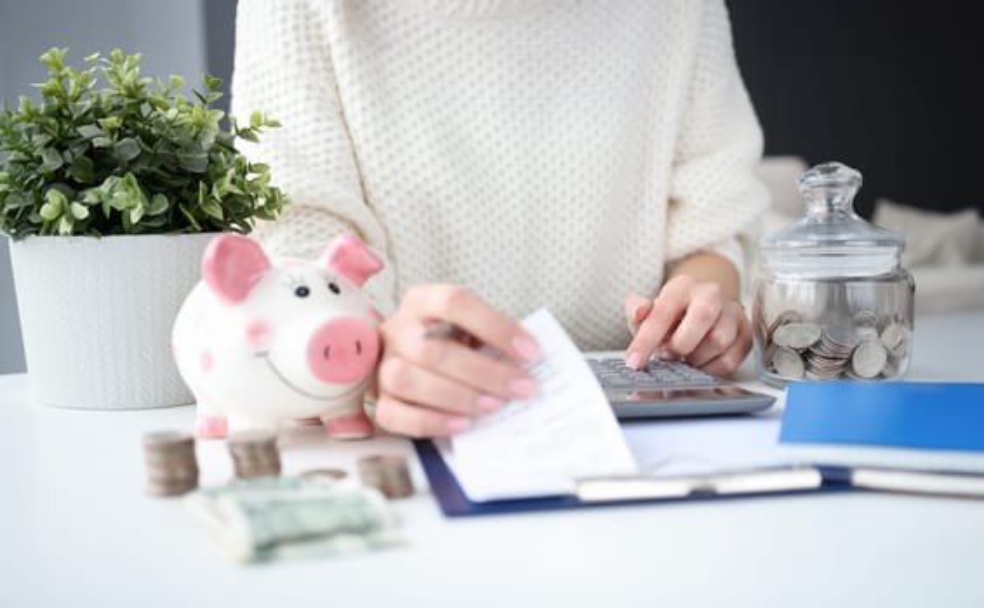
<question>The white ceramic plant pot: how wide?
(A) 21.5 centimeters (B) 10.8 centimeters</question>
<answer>(B) 10.8 centimeters</answer>
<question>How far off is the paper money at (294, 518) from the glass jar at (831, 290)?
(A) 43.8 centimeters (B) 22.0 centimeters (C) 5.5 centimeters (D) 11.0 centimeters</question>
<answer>(A) 43.8 centimeters</answer>
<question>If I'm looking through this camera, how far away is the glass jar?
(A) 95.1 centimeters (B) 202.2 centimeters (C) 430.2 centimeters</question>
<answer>(A) 95.1 centimeters</answer>
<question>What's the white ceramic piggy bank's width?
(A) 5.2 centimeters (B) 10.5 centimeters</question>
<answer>(B) 10.5 centimeters</answer>
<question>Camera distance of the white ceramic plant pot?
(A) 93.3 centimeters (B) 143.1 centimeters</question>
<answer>(A) 93.3 centimeters</answer>
